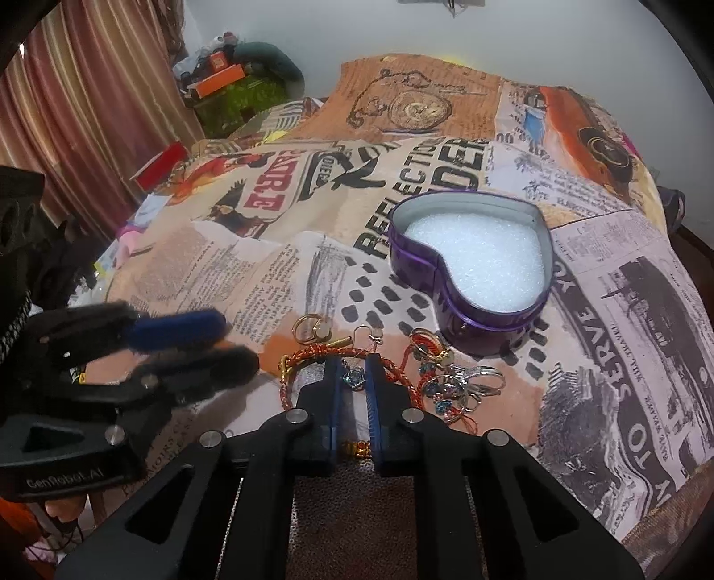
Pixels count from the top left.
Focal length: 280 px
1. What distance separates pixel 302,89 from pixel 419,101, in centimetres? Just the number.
136.9
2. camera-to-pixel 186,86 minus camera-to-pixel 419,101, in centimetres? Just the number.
66.4
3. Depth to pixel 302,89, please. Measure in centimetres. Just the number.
137.9
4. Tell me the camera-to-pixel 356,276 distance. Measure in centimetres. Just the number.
16.6
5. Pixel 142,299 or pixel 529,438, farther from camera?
pixel 142,299
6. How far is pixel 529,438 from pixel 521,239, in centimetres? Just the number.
10.9
